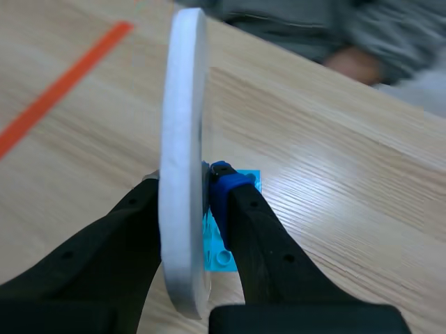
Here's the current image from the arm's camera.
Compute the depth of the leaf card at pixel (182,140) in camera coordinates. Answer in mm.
Depth: 69 mm.
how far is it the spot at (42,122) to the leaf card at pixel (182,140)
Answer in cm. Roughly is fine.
Looks like 26 cm.
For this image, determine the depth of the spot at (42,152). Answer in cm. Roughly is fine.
25 cm.
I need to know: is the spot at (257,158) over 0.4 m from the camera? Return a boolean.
false
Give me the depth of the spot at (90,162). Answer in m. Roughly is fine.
Close to 0.25 m.
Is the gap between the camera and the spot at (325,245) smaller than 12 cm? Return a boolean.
false
